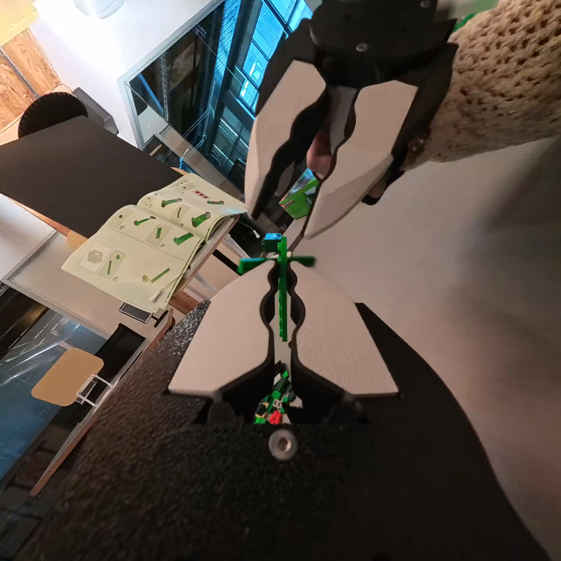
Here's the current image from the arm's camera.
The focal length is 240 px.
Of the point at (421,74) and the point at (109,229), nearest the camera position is the point at (421,74).
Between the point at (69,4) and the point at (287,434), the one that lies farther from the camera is the point at (69,4).
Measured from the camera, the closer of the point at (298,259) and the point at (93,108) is the point at (298,259).
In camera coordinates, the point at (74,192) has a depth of 485 mm.
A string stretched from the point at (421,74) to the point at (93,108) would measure 4116 mm.
